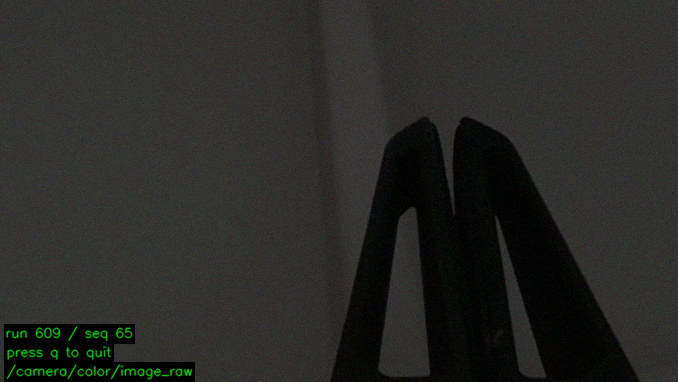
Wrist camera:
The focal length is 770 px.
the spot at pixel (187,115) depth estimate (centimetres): 30.2
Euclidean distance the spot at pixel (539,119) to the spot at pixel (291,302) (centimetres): 16.5
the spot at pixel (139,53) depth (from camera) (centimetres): 32.8
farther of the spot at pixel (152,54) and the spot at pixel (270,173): spot at pixel (152,54)
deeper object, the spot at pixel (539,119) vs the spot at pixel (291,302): spot at pixel (539,119)
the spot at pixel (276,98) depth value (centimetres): 30.4
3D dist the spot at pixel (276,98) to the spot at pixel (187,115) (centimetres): 3.6
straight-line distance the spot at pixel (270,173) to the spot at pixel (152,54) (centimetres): 8.9
